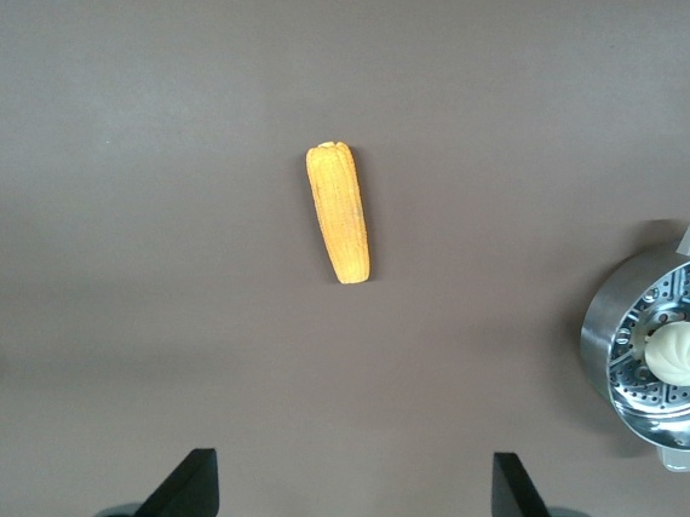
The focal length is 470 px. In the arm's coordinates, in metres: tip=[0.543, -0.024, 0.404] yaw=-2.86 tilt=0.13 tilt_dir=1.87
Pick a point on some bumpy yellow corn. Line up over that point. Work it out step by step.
Bumpy yellow corn: at (332, 174)
Where the gripper would land: (377, 259)
Error right in the picture ~ -0.044 m
Error up in the picture ~ 0.098 m
Picture right, in the arm's axes = (cos(yaw), sin(yaw)) = (cos(-2.86), sin(-2.86)) = (-0.961, -0.278)
Picture up, in the arm's axes = (-sin(yaw), cos(yaw)) = (0.278, -0.961)
Move = error right * picture right + error up * picture up = -0.044 * (-0.961, -0.278) + 0.098 * (0.278, -0.961) = (0.070, -0.082) m
Target = tip + move = (0.543, -0.024) + (0.070, -0.082) = (0.613, -0.106) m
Distance to move = sqrt(0.070**2 + (-0.082)**2) = 0.108 m
Lined up to begin with (within 0.02 m)? 0.108 >= 0.02, so no
